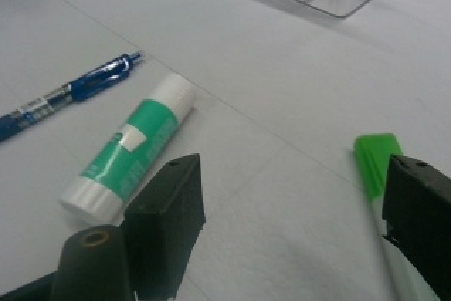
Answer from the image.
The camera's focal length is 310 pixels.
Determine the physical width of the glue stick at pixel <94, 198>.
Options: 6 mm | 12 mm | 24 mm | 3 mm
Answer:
24 mm
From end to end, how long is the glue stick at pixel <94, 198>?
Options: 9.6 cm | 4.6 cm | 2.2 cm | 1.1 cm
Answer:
9.6 cm
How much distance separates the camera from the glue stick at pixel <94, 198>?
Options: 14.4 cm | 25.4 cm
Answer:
14.4 cm
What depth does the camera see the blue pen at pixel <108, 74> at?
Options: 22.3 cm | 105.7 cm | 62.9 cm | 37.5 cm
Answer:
22.3 cm
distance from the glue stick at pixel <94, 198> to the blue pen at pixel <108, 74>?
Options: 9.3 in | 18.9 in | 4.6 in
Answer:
4.6 in
